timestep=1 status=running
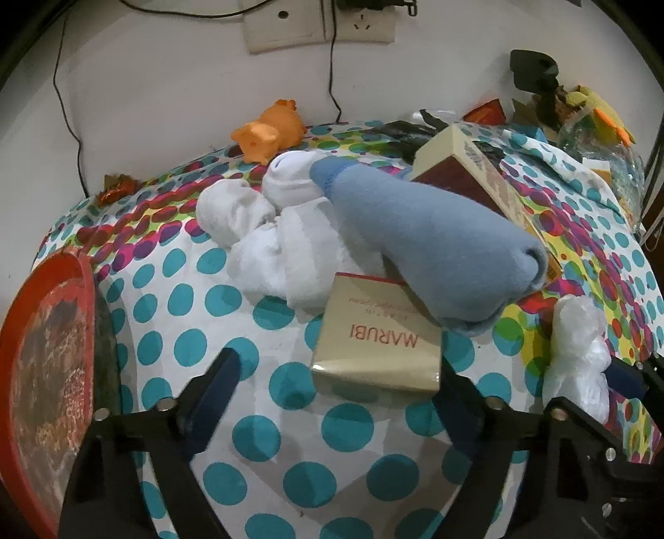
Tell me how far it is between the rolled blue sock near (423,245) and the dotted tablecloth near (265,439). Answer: The distance is about 11 cm.
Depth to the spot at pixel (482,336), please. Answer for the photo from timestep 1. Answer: It's 12 cm away.
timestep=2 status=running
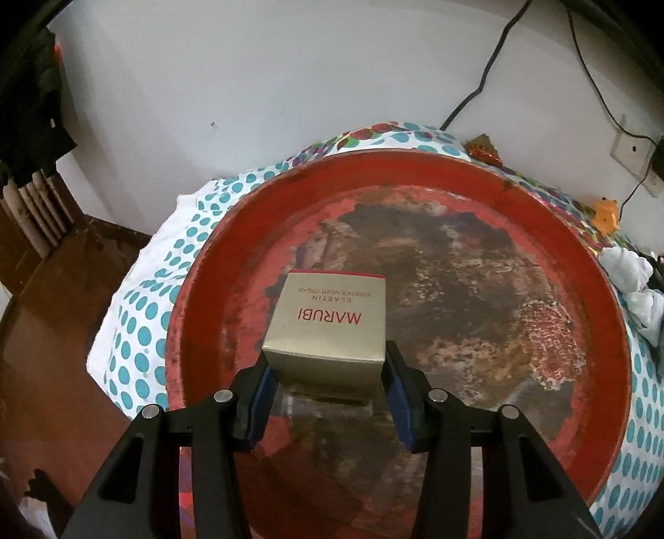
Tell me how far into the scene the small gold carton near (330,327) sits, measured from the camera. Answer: The small gold carton near (330,327) sits about 9 cm away.
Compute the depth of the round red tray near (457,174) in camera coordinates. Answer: Approximately 22 cm.
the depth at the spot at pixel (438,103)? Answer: 28 cm from the camera.
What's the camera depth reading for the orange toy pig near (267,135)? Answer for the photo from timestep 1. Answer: Roughly 20 cm from the viewpoint.
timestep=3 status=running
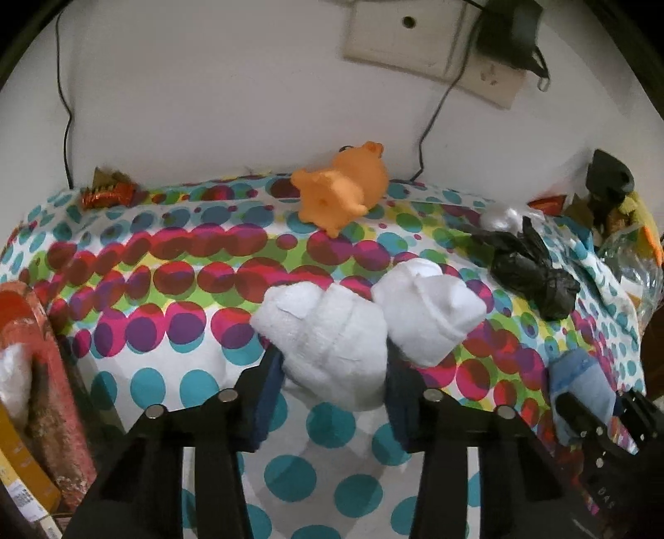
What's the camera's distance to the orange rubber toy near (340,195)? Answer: Looks like 15 cm.
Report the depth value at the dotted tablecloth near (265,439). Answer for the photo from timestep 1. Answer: The camera is 10 cm from the dotted tablecloth near (265,439).
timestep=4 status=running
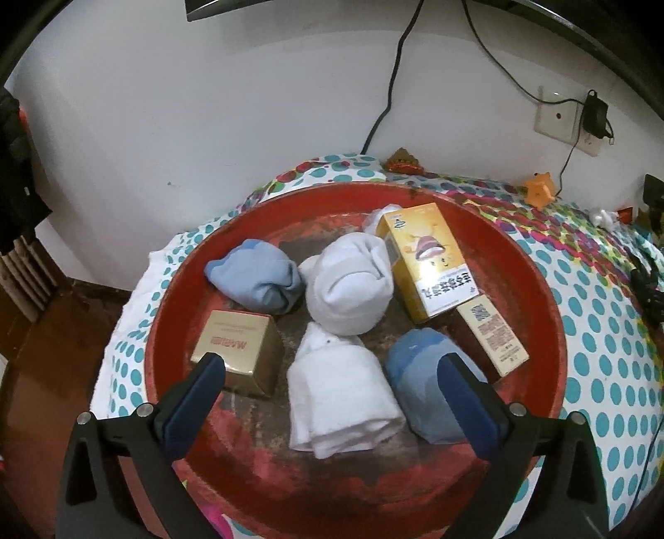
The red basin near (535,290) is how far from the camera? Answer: I'd estimate 16 cm.
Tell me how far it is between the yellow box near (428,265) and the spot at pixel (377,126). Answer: Just about 29 cm.
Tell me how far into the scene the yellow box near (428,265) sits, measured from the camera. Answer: Looks like 17 cm.
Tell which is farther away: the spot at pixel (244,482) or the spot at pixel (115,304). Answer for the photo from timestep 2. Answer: Looks like the spot at pixel (115,304).
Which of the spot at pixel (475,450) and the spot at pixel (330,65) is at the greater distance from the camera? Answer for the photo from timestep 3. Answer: The spot at pixel (330,65), by depth.
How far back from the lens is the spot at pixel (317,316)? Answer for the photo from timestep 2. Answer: Maybe 9 cm.
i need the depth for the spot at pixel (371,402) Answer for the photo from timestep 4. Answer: I'd say 11 cm.
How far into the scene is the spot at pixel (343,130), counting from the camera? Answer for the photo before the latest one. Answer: That's 19 cm.
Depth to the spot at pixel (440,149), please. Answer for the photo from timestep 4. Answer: That's 35 cm.
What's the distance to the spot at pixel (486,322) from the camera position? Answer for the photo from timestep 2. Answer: 15 cm or so.
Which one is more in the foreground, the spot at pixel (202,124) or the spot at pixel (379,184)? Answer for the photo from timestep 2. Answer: The spot at pixel (379,184) is closest.
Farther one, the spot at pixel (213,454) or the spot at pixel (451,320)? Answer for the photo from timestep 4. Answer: The spot at pixel (451,320) is farther.
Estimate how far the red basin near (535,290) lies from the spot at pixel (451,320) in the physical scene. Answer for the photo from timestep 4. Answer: approx 9 cm
